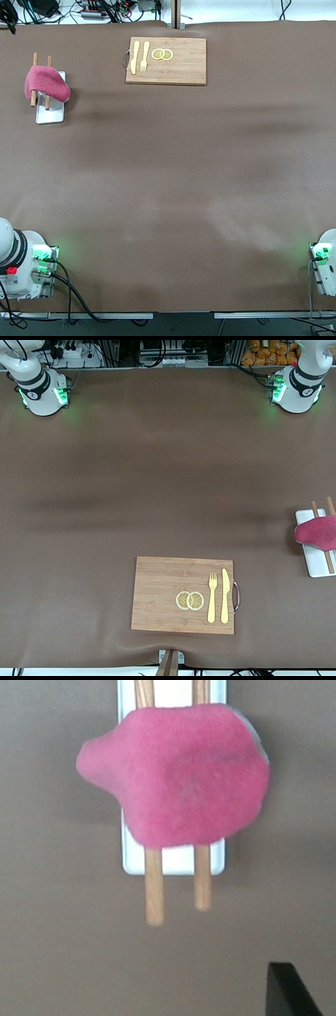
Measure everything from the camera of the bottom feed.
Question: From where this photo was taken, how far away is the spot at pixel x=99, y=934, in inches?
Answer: Around 21.8 in.

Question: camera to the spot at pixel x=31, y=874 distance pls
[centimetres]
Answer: It's roughly 53.7 cm from the lens.

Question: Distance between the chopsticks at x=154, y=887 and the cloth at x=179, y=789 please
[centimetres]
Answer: approx 8.2 cm

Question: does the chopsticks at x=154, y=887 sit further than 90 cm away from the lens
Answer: no

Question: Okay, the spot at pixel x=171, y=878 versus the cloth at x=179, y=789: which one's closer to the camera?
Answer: The cloth at x=179, y=789, by the look of it.

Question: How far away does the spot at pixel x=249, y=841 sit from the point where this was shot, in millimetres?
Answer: About 520 mm from the camera.

